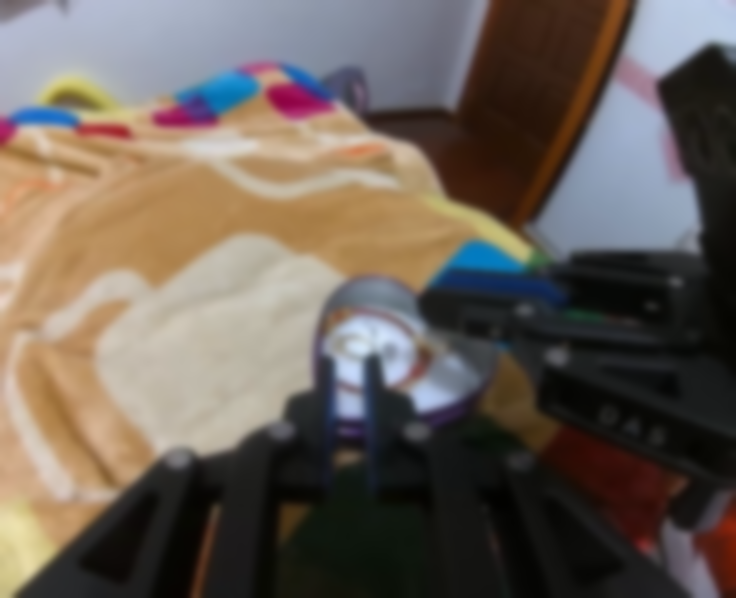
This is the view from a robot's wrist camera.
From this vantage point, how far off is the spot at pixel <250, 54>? around 1005 millimetres
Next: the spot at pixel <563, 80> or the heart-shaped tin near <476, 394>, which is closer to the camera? the heart-shaped tin near <476, 394>
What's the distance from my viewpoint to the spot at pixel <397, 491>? around 69 millimetres
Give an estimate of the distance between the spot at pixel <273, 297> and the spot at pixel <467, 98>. around 2097 millimetres
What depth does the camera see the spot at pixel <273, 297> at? around 215 millimetres
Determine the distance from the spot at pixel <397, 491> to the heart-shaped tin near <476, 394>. around 98 millimetres
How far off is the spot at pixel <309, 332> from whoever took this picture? around 206 millimetres
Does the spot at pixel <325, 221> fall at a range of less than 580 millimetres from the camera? yes
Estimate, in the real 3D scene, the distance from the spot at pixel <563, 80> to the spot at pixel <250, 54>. around 1478 millimetres
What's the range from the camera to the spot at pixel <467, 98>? around 1760 millimetres
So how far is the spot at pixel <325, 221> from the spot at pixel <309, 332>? around 103 millimetres
